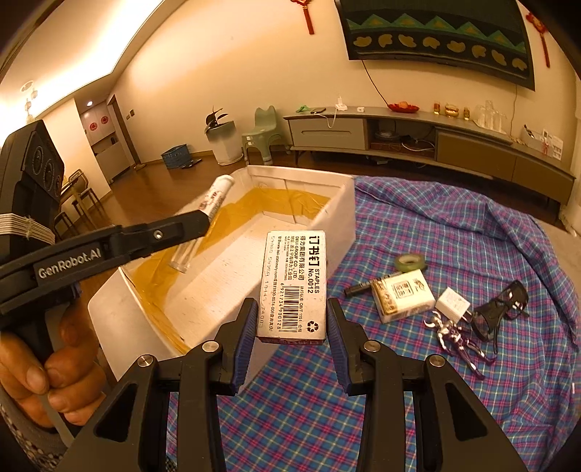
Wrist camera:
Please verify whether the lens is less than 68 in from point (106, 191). Nope.
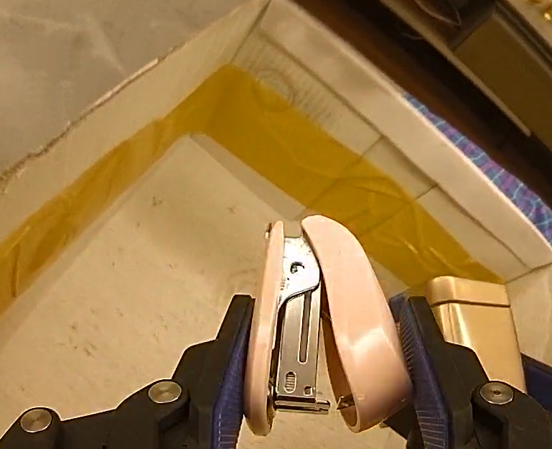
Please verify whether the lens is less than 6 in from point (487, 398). Yep.
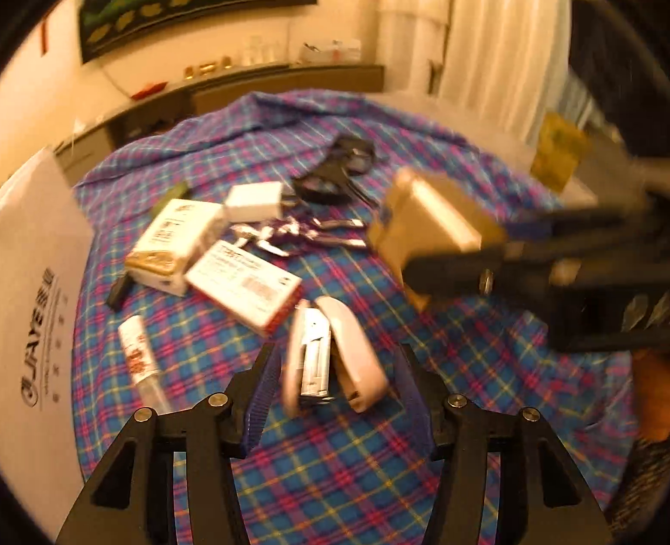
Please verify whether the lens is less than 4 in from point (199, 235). Nope.
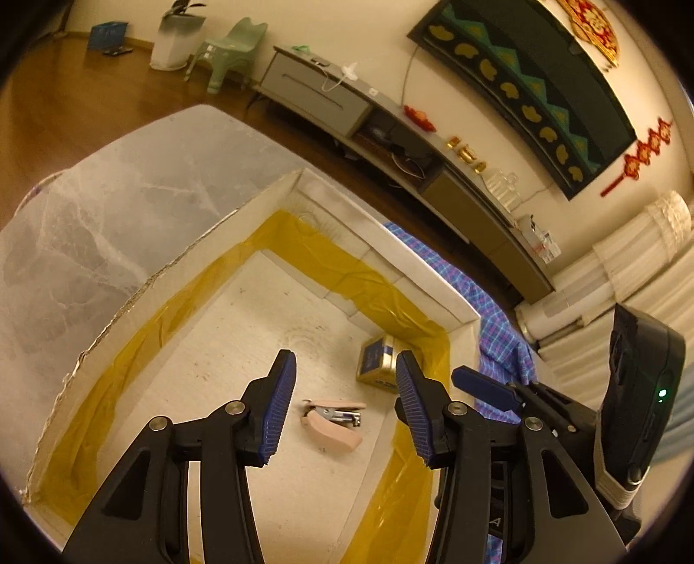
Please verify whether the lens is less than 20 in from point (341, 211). Yep.
